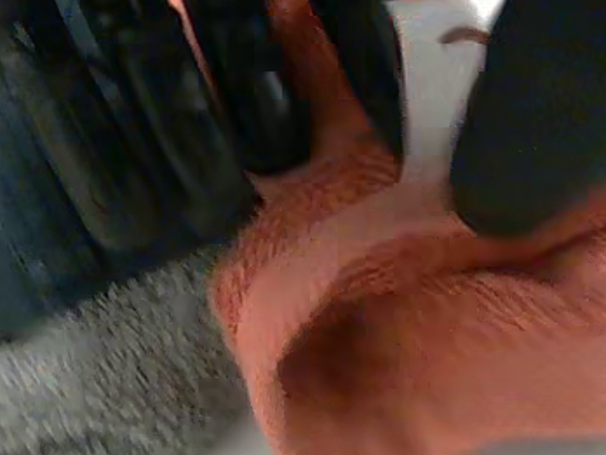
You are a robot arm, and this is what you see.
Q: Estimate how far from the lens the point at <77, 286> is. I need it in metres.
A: Roughly 0.156 metres.
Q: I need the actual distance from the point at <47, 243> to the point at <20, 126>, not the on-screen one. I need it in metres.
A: Somewhere around 0.028 metres.
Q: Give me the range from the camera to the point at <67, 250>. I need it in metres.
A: Depth: 0.155 metres.
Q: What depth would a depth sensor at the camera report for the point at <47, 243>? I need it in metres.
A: Somewhere near 0.154 metres.
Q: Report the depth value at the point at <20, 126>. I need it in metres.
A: Around 0.159 metres.
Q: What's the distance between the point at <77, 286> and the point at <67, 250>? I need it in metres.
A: They're about 0.009 metres apart.
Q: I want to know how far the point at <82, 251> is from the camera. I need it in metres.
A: About 0.156 metres.
